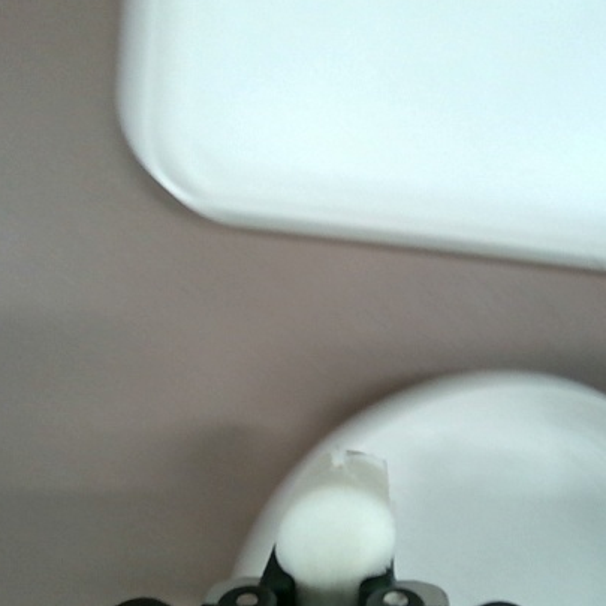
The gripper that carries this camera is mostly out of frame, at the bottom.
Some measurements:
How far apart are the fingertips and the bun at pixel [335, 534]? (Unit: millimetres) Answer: About 48 mm.
